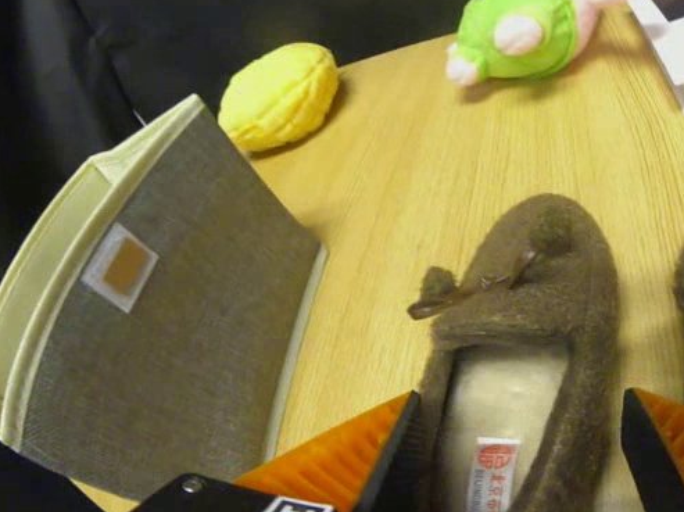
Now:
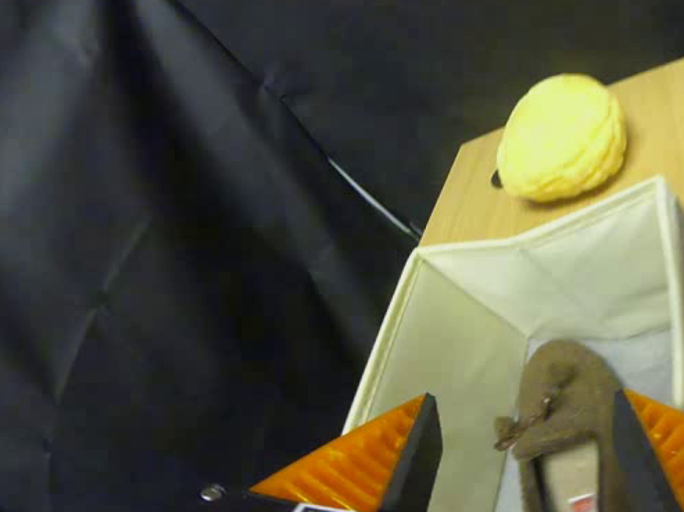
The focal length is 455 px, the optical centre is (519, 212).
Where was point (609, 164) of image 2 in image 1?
[301, 119]
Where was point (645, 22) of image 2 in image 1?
[409, 4]
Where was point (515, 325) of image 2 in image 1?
hidden
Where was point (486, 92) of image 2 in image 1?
hidden
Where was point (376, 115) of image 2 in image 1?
[177, 73]
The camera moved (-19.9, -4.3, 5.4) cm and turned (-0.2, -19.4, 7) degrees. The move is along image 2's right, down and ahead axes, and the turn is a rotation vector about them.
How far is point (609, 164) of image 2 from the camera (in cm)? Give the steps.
In image 1: (301, 119)
Lens distortion: too large to triangulate
Depth by eye ≈ 49.6 cm
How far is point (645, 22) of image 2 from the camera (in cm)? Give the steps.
In image 1: (409, 4)
Lens distortion: too large to triangulate
Depth by eye ≈ 64.6 cm
